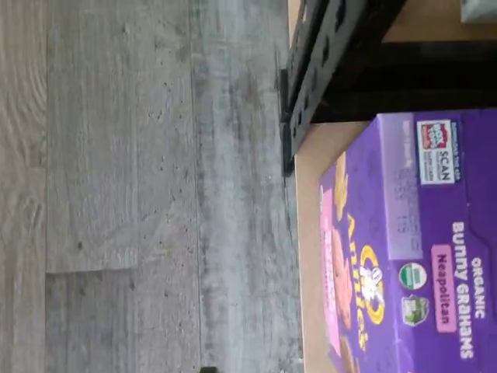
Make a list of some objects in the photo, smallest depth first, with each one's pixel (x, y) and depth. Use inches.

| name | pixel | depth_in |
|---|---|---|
| purple cracker box | [408, 211] | 7.1 |
| black metal shelf | [347, 47] | 7.5 |

